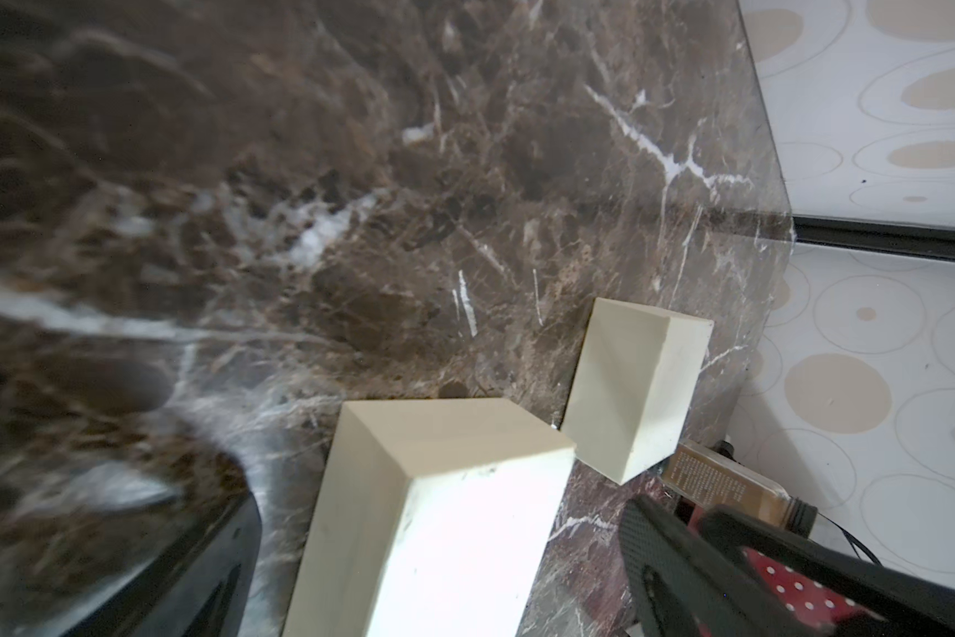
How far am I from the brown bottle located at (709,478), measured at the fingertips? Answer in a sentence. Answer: The brown bottle located at (709,478) is located 35.8 centimetres from the end effector's fingertips.
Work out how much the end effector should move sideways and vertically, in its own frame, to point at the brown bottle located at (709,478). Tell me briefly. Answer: You'd move 24.7 centimetres right and 19.5 centimetres down.
